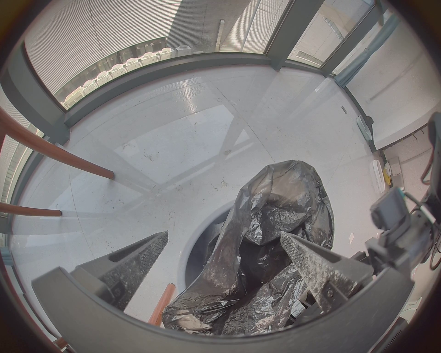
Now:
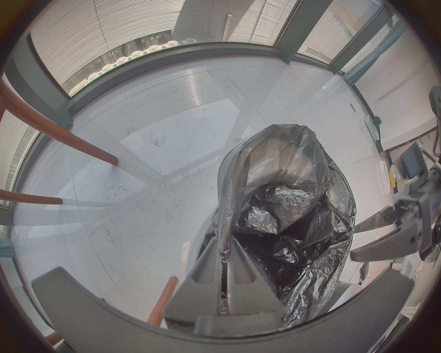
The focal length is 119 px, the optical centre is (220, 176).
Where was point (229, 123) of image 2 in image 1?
[219, 136]
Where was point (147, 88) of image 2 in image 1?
[140, 103]
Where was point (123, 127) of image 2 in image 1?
[118, 142]
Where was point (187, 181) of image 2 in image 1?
[181, 193]
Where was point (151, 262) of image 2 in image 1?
[150, 270]
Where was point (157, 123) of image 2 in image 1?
[151, 137]
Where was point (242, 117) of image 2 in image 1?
[231, 129]
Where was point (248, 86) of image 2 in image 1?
[238, 98]
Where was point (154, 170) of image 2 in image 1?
[149, 183]
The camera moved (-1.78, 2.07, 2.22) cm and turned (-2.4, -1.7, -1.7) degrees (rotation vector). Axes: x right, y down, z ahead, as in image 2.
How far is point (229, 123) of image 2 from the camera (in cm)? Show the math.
Match in image 1: (219, 136)
Lens distortion: small
Corrected for the turn = (219, 136) rotated by (2.4, 1.7, 1.7) degrees = (224, 130)
Parallax in y = 130 - 123 = 7 px, too small to triangulate
Depth by eye ~ 40.3 cm
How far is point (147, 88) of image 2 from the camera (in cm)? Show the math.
Match in image 1: (140, 103)
Lens distortion: too large to triangulate
Depth by eye ~ 37.4 cm
